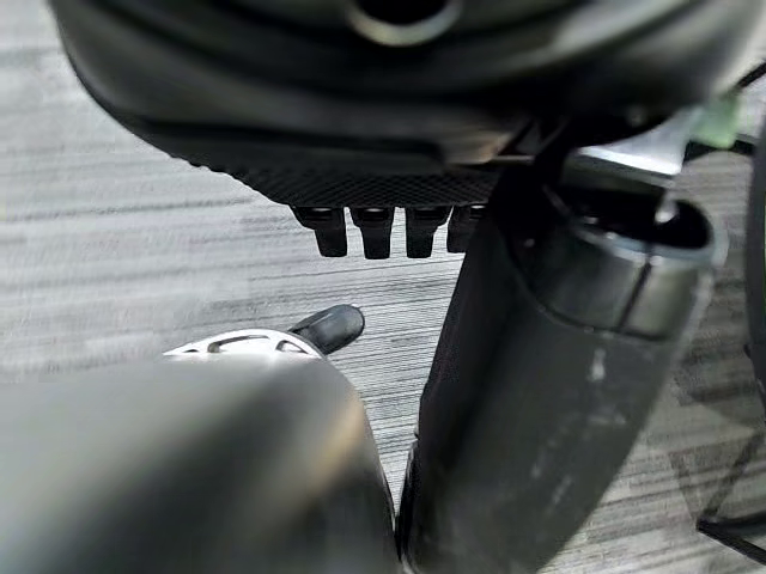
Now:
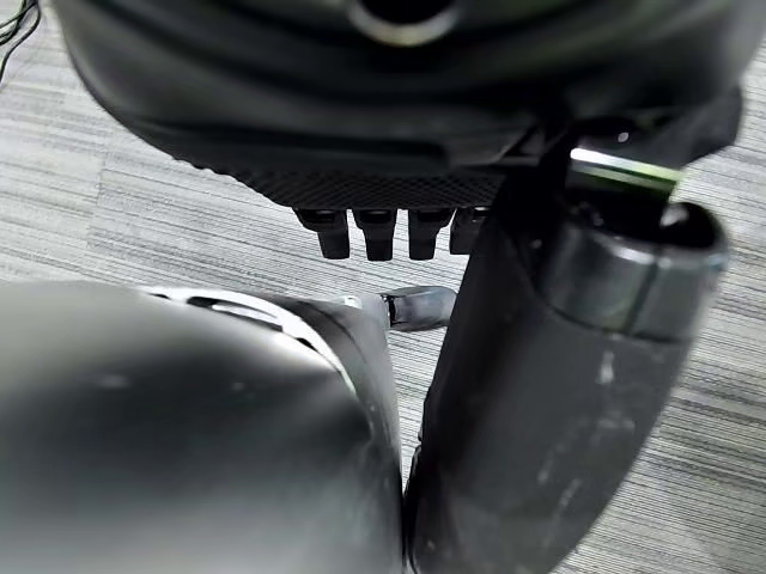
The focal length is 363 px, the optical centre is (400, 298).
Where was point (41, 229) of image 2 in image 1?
out of view
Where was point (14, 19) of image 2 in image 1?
out of view
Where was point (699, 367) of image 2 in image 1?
hidden
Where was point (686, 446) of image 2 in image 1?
hidden
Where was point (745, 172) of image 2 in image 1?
hidden
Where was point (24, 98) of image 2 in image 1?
out of view
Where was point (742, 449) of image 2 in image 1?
hidden
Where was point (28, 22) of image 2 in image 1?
out of view
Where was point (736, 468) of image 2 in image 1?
hidden
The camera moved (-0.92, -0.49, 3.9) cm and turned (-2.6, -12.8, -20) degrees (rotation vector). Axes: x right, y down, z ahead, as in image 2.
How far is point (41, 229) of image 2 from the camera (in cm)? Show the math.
In image 1: out of view, so can't triangulate
Estimated depth ~ 64.7 cm
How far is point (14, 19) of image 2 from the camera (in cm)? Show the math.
In image 1: out of view, so can't triangulate
Estimated depth ~ 67.7 cm
